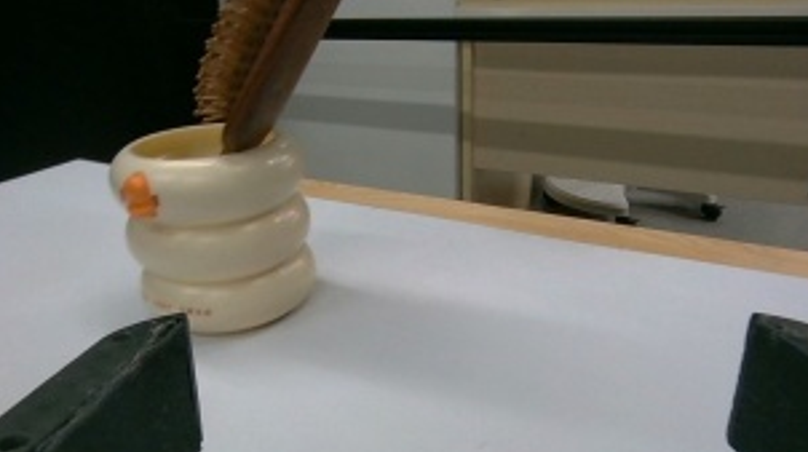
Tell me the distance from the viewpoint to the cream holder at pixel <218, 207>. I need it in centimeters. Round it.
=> 29cm
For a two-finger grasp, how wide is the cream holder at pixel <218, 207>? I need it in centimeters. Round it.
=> 10cm
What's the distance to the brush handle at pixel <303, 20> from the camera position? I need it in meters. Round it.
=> 0.26m
